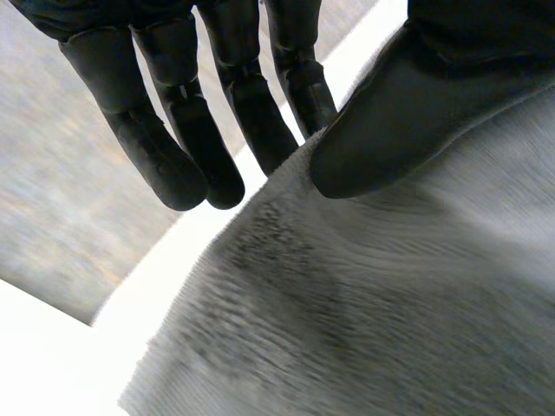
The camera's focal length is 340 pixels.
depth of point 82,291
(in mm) ~578 millimetres
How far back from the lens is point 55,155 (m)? ~0.516 metres
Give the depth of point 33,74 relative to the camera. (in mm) ~482 millimetres
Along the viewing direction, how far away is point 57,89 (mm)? ~496 millimetres
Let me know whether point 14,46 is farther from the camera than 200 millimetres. yes
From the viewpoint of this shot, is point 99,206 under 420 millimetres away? no
